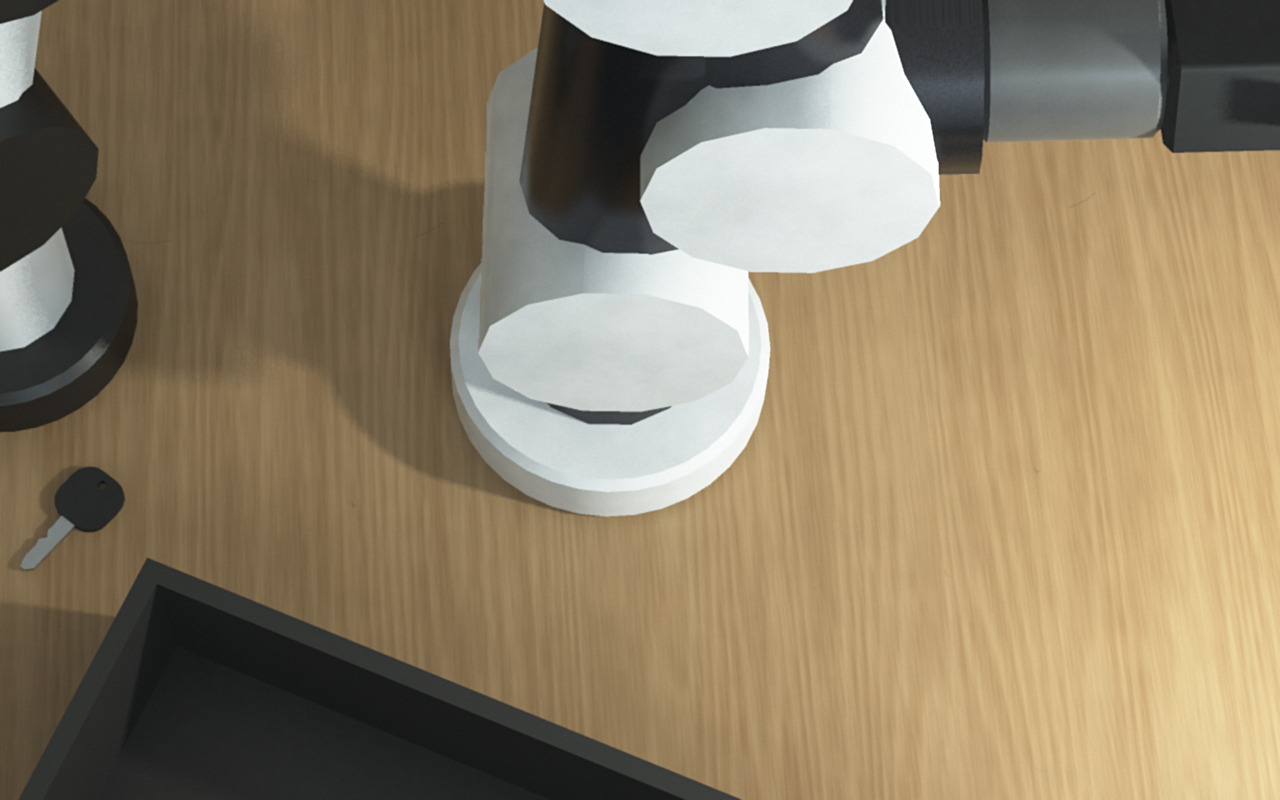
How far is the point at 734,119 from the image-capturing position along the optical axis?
1033 mm

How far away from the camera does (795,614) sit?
4.243 feet

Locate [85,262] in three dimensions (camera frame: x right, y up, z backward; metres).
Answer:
(-0.248, 0.061, -1.318)

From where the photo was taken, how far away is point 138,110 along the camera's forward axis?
4.572ft

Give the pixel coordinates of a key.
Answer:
(79, 510)

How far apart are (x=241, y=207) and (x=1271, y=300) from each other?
480 millimetres

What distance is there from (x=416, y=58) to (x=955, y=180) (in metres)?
0.263

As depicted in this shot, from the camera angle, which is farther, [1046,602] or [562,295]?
[1046,602]

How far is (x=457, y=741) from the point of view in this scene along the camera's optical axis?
4.042 feet

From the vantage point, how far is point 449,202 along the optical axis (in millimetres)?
1377

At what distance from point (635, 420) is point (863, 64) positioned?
0.947ft

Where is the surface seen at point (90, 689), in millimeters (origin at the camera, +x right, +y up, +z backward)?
(-221, -117, -1190)

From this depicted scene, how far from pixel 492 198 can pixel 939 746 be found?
306mm

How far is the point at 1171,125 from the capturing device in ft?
3.527

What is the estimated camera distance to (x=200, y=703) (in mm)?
1265

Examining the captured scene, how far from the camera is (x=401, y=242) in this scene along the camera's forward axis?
1.367 m

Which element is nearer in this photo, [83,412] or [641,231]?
[641,231]

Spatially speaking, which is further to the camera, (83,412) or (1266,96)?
(83,412)
